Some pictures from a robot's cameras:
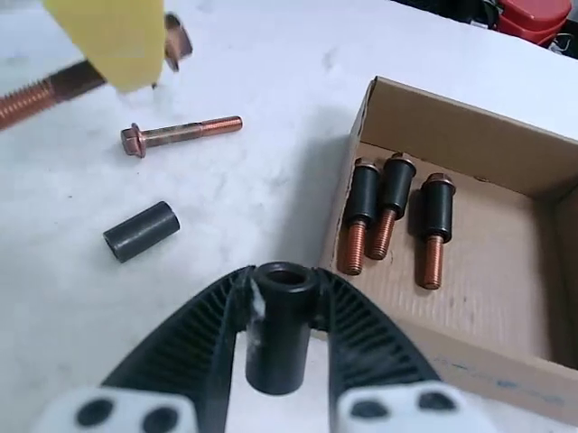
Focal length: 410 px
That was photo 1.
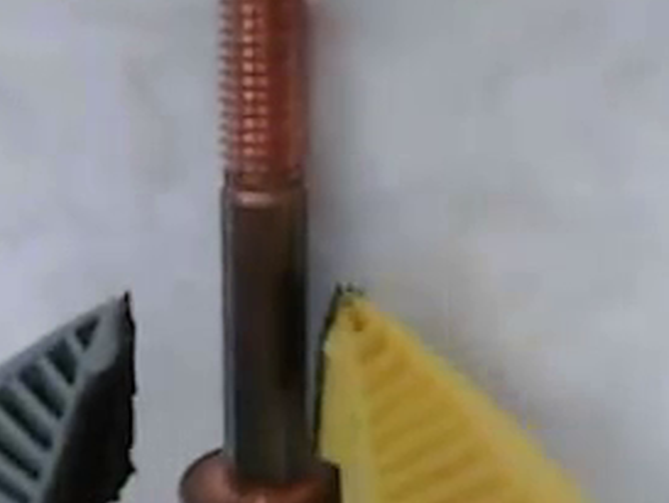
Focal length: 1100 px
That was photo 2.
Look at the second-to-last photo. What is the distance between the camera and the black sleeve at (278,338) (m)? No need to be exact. 0.12
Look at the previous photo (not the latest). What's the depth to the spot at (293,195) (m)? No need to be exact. 0.25
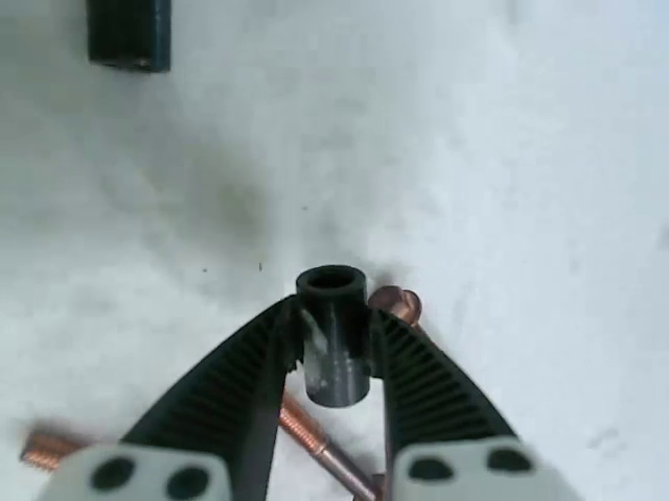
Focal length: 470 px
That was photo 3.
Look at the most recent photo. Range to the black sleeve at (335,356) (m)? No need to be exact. 0.12
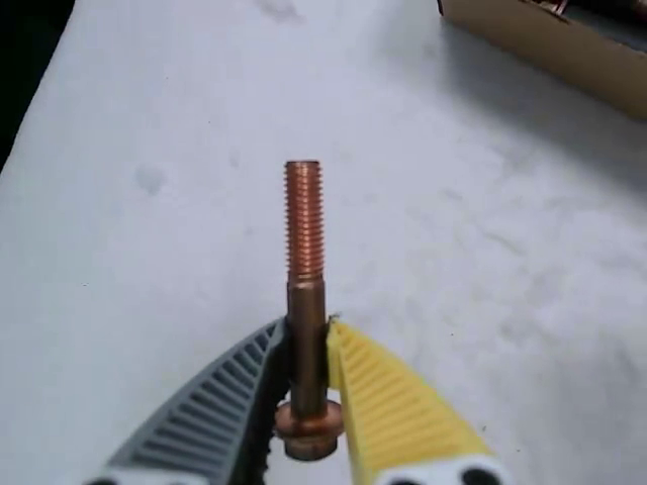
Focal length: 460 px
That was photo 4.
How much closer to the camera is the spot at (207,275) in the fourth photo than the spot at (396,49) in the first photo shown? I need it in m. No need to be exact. 0.11
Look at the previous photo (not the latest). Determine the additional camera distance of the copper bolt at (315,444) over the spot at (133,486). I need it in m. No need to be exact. 0.09
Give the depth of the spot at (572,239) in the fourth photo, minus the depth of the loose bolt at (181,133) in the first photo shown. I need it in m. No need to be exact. -0.05
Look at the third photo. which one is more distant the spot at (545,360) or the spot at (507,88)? spot at (545,360)
